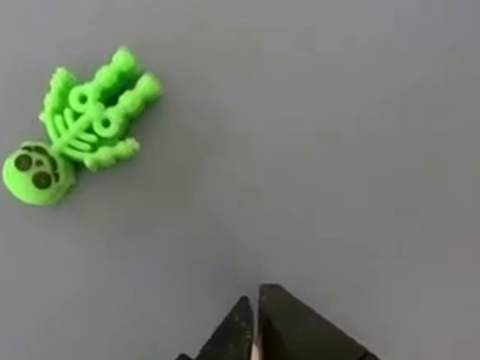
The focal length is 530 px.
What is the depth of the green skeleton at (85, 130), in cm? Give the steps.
Actual span ≈ 3.2 cm
Edges: (44, 204), (129, 52)
Span in pixels = √((129 - 44)² + (204 - 52)²) = 174 px
Depth = focal length · actual span / span in pixels = 530 · 3.2 / 174 = 9.7 cm
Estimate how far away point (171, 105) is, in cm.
10.8
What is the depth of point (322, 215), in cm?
11.1
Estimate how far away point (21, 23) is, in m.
0.106
